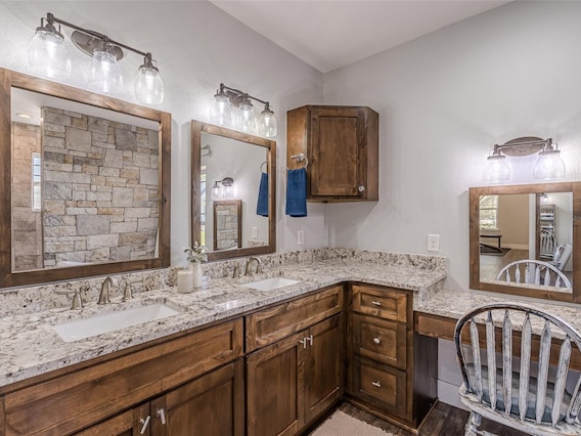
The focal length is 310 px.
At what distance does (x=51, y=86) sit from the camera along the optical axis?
136 cm

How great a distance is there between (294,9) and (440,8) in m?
1.00

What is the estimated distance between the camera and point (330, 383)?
2117mm

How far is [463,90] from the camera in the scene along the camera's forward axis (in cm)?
231

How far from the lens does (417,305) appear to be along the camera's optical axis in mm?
1929

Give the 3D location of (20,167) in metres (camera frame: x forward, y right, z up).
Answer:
(1.29, -1.15, 0.21)

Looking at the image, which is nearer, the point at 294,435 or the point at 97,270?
the point at 97,270

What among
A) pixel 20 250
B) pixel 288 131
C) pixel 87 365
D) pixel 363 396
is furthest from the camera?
pixel 288 131

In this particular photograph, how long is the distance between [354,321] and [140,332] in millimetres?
1510

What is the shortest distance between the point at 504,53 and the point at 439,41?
475 mm

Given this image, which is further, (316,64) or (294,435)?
(316,64)

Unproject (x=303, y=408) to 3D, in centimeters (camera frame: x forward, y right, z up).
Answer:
(187, 7, -114)

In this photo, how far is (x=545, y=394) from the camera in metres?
1.44

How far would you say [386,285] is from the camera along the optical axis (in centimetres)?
204

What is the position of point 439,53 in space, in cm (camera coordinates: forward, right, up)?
(243, 113, 125)

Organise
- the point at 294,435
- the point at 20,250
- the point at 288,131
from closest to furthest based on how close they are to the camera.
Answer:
the point at 20,250, the point at 294,435, the point at 288,131

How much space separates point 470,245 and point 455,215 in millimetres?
232

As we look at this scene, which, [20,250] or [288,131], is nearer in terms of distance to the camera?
[20,250]

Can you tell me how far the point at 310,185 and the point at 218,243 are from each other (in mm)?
893

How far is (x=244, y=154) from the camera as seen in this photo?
2307 mm

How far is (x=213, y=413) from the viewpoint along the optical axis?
135 centimetres

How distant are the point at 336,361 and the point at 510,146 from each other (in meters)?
1.84

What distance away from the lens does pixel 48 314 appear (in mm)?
1276
